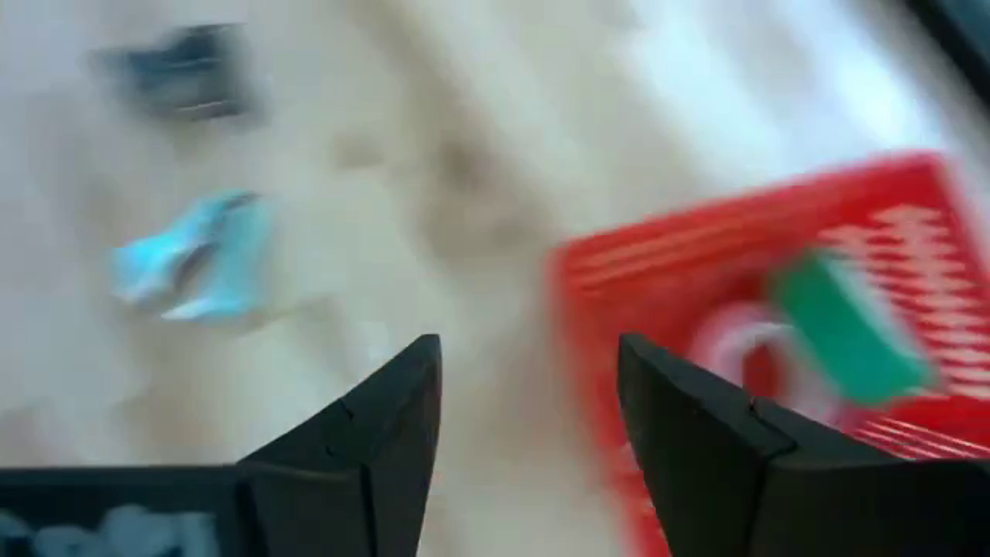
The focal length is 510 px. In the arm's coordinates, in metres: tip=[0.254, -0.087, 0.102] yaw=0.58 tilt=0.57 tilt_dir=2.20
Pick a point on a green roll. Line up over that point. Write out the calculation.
Green roll: at (850, 328)
Where the gripper would land: (524, 371)
Offset right in the image ≈ 0.123 m
Offset up in the image ≈ 0.015 m
Image right, in the arm's axes = (cos(yaw), sin(yaw)) = (cos(0.58), sin(0.58)) = (0.836, 0.548)
Image up, in the arm's axes = (-sin(yaw), cos(yaw)) = (-0.548, 0.836)
Move = offset right · image right + offset up · image up = 0.123 · (0.836, 0.548) + 0.015 · (-0.548, 0.836) = (0.095, 0.080) m
Target = tip + move = (0.254, -0.087) + (0.095, 0.080) = (0.349, -0.007) m
Distance to move = √(0.095² + 0.080²) = 0.124 m
Lined up to begin with (within 0.02 m)? 0.124 ≥ 0.02, so no
